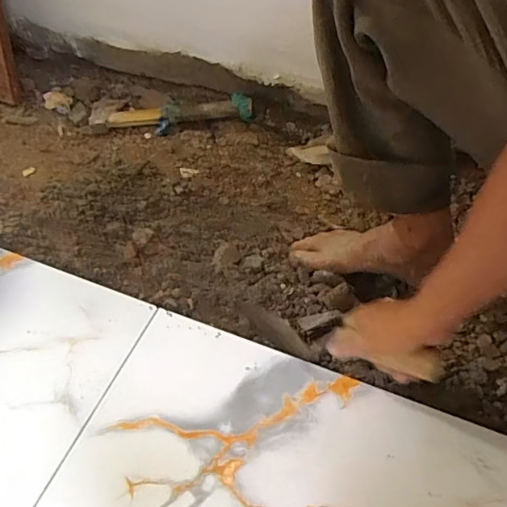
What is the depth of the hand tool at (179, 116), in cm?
97.5
